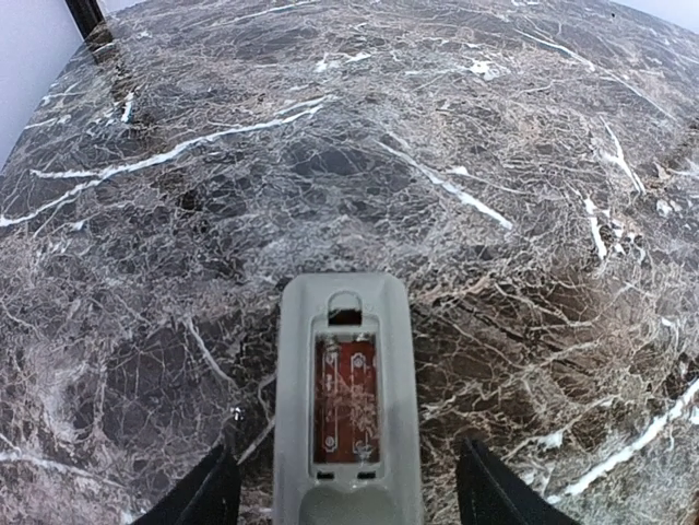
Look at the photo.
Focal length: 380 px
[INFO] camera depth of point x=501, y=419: 13.1cm
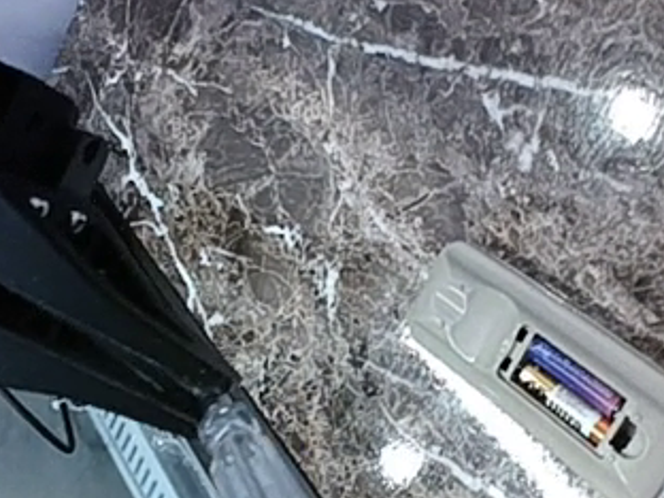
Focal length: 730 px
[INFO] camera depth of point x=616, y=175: 28.0cm
